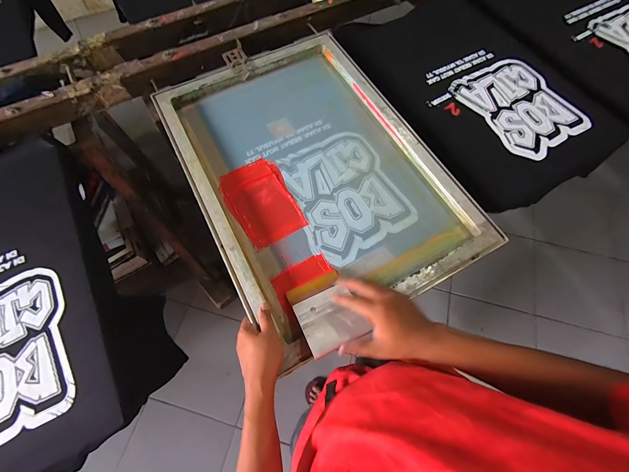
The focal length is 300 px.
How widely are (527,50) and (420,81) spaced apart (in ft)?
1.12

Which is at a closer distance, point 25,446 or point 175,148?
point 25,446

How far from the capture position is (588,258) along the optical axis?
1463 mm

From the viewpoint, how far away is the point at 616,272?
1447 mm

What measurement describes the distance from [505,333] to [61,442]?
1.53 metres

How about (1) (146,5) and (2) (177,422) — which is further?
(2) (177,422)

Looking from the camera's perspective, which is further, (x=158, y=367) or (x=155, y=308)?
(x=155, y=308)

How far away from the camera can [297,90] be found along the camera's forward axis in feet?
2.31

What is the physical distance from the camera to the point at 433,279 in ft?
1.67

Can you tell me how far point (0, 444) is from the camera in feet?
1.43

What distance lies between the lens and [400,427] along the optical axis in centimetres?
28.5

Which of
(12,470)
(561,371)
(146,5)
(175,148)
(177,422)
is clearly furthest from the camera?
(177,422)

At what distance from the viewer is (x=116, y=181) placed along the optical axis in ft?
2.63

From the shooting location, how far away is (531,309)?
1.62m

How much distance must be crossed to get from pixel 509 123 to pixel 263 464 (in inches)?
31.53

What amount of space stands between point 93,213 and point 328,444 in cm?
114.3

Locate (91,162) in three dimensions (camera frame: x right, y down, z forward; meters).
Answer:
(-0.540, -0.178, 0.716)

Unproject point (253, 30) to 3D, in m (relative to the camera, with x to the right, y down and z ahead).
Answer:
(-0.154, -0.516, 0.745)

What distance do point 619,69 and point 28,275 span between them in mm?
1432

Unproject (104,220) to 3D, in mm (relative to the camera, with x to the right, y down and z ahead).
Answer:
(-771, -56, 1089)

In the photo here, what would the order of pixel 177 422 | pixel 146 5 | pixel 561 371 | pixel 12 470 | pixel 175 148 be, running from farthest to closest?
pixel 177 422 → pixel 146 5 → pixel 175 148 → pixel 12 470 → pixel 561 371

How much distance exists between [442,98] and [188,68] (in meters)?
0.63

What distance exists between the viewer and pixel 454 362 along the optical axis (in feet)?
1.21
